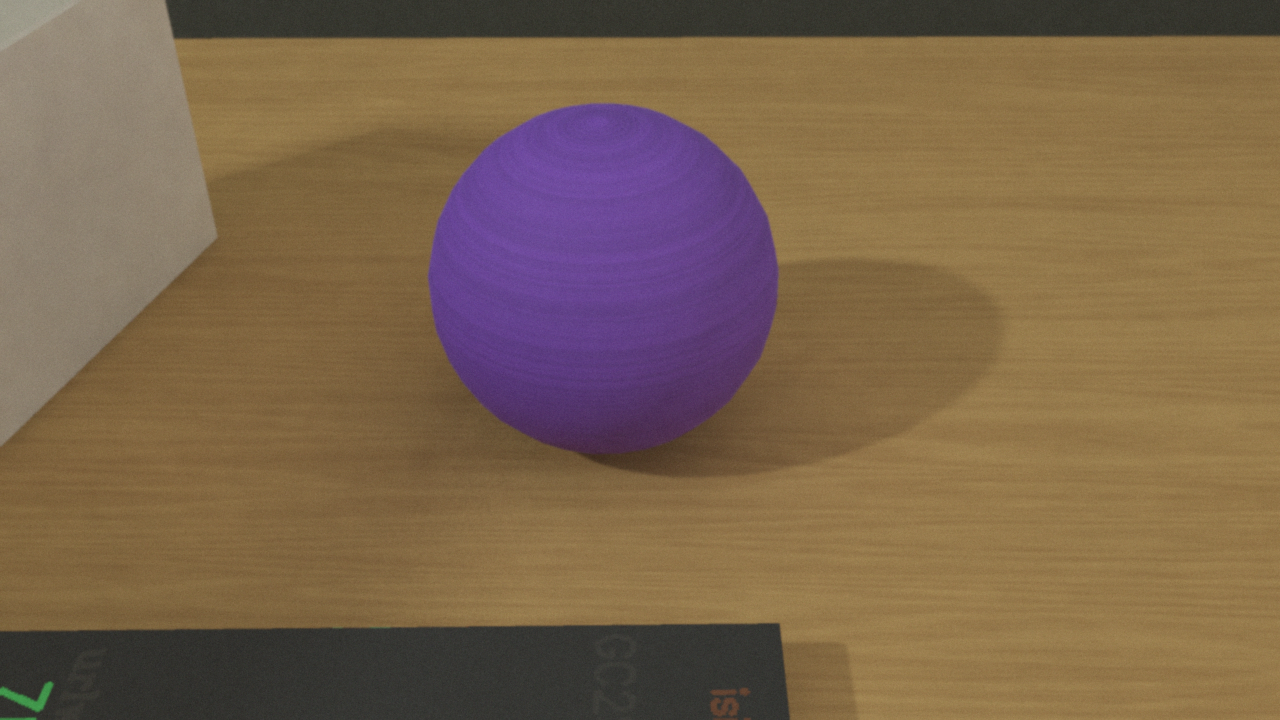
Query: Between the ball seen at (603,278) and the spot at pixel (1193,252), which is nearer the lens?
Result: ball seen at (603,278)
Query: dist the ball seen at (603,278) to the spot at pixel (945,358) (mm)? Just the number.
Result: 100
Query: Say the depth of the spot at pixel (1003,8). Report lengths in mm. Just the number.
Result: 607
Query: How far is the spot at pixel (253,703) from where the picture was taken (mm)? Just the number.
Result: 216
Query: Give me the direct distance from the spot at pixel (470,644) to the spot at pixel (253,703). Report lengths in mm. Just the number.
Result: 34
